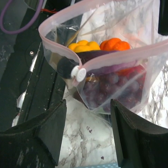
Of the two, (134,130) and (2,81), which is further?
(2,81)

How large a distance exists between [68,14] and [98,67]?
11.4 centimetres

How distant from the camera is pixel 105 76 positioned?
163 mm

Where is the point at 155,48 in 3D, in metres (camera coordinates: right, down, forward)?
(0.066, -0.032, 0.121)

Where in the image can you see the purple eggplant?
[93,56]

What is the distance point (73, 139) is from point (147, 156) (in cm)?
33.3

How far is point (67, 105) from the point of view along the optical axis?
37.7 cm

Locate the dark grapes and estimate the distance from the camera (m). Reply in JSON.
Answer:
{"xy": [114, 85], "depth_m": 0.172}

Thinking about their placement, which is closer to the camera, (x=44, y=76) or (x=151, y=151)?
(x=151, y=151)

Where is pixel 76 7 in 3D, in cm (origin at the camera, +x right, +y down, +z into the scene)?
(-1.2, -11.5, 20.8)

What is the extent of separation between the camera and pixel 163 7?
0.396 ft

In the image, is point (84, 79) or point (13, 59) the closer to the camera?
point (84, 79)

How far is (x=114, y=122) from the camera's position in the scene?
4.86 inches

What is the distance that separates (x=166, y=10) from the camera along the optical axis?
0.12 meters

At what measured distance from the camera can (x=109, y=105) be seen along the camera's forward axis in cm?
19.5

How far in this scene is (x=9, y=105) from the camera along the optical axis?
1.124 ft

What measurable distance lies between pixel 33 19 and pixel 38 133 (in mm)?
309

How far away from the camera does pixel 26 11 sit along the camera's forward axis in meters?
0.41

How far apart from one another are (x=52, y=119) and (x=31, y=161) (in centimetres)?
3.3
